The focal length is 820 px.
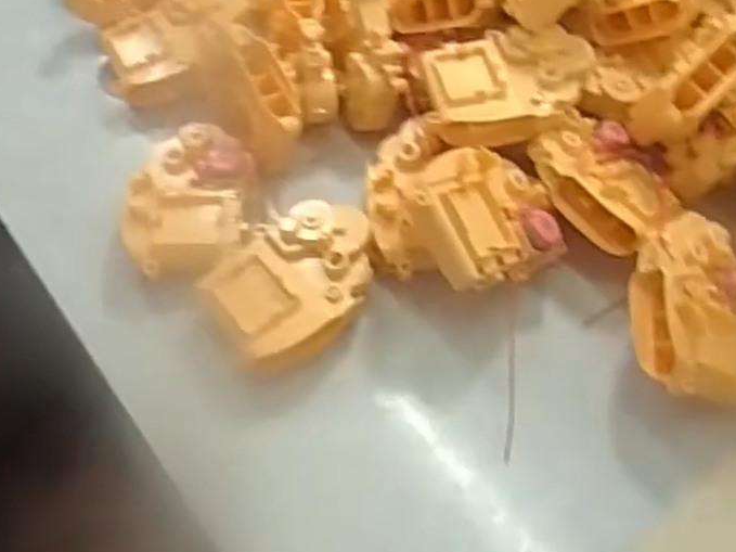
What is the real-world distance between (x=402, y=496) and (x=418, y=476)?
0.01 metres

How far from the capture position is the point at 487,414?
16.65 inches

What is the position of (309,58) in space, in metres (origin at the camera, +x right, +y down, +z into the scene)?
(-0.035, -0.132, 0.481)

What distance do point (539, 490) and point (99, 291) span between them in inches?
10.55

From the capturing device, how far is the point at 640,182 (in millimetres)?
462

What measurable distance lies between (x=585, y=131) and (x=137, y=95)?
0.29m

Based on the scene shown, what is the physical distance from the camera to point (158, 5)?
0.55 metres

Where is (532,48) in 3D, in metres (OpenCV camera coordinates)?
(0.097, -0.134, 0.469)

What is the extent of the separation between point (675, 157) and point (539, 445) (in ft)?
0.60

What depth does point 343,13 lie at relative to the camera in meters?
0.49

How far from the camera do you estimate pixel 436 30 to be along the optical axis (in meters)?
0.49

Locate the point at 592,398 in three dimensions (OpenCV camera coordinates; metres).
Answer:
(0.115, 0.061, 0.425)

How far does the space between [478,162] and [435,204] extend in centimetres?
4.3

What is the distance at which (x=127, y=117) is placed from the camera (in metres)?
0.54

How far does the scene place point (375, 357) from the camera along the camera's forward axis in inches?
17.61

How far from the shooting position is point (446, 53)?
1.568 ft

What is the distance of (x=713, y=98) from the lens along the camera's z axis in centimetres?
42.2

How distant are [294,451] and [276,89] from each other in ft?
0.67
